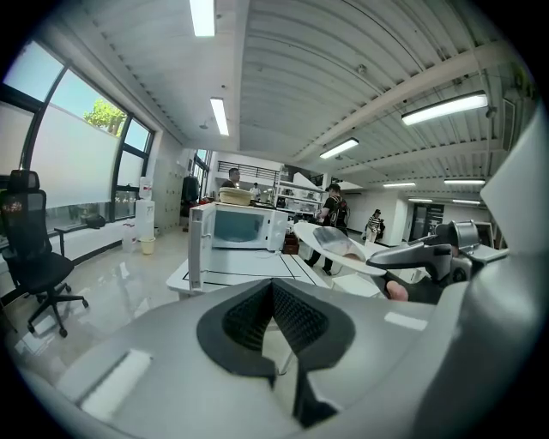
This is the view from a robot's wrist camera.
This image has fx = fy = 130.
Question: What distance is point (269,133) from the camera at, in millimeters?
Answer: approx. 2844 mm

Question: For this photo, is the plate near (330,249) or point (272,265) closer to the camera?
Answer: the plate near (330,249)

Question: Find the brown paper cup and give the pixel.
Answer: brown paper cup not visible

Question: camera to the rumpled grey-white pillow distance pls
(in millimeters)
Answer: not found

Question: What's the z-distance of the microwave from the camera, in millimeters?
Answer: approx. 746 mm

